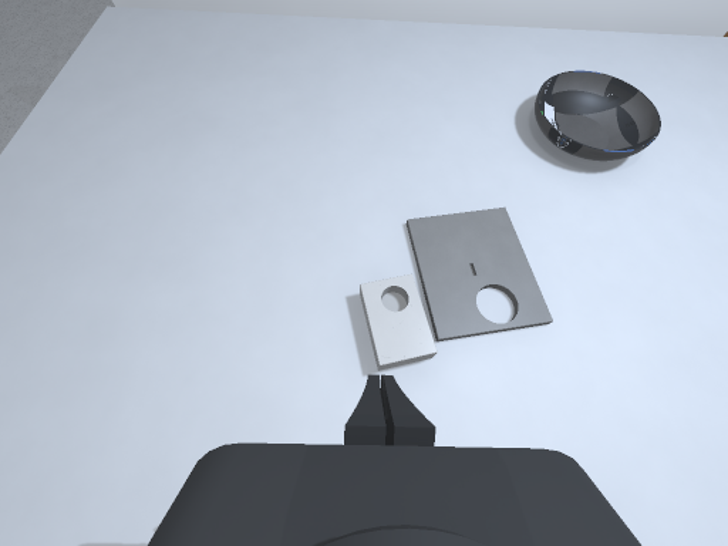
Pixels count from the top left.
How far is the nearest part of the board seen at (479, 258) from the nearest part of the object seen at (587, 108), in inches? 4.4 in.
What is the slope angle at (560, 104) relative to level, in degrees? 30°.
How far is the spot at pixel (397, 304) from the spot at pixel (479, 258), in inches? 4.2 in.
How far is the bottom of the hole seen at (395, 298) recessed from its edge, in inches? 0.7 in.
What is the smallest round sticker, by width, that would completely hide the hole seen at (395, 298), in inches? 1.0 in.
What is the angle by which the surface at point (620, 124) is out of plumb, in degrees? 58°.
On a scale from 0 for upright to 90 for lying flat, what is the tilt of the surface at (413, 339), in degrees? 90°.
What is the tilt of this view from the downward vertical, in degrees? 26°.
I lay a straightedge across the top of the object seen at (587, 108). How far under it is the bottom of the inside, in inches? 1.5 in.
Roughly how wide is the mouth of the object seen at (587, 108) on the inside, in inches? 5.7 in.
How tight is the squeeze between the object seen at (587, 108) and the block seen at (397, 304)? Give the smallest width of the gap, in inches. 10.3 in.
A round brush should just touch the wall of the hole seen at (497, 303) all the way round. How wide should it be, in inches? 1.7 in.
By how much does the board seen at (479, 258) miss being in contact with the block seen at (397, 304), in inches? 0.4 in.
